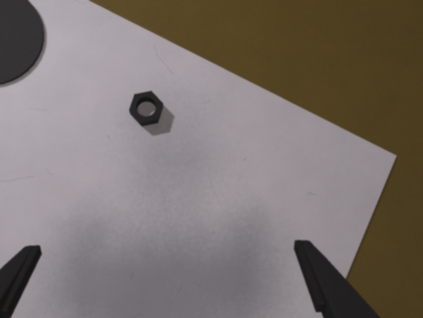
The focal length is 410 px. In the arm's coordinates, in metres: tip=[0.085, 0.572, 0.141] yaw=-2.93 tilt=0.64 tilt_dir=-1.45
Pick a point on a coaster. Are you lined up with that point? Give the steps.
Coaster: pixel (4, 40)
Where the gripper would land, going straight down: (167, 236)
Error right in the picture ≈ -0.140 m
Error up in the picture ≈ 0.171 m
Picture right, in the arm's axes = (cos(yaw), sin(yaw)) = (cos(-2.93), sin(-2.93)) = (-0.978, -0.210)
Picture up, in the arm's axes = (-sin(yaw), cos(yaw)) = (0.210, -0.978)
Move = error right × picture right + error up × picture up = -0.140 × (-0.978, -0.210) + 0.171 × (0.210, -0.978) = (0.173, -0.138) m
New position = tip + move = (0.085, 0.572) + (0.173, -0.138) = (0.258, 0.434) m
Length of the move = √(0.173² + (-0.138)²) = 0.221 m
Lined up (within 0.02 m)? 0.221 ≥ 0.02, so no
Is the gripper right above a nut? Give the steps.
Nut: pixel (143, 99)
Where the gripper would land, going straight down: (167, 236)
Error right in the picture ≈ -0.019 m
Error up in the picture ≈ 0.118 m
Picture right, in the arm's axes = (cos(yaw), sin(yaw)) = (cos(-2.93), sin(-2.93)) = (-0.978, -0.210)
Picture up, in the arm's axes = (-sin(yaw), cos(yaw)) = (0.210, -0.978)
Move = error right × picture right + error up × picture up = -0.019 × (-0.978, -0.210) + 0.118 × (0.210, -0.978) = (0.043, -0.111) m
New position = tip + move = (0.085, 0.572) + (0.043, -0.111) = (0.128, 0.461) m
Length of the move = √(0.043² + (-0.111)²) = 0.119 m
Lined up (within 0.02 m)? 0.119 ≥ 0.02, so no
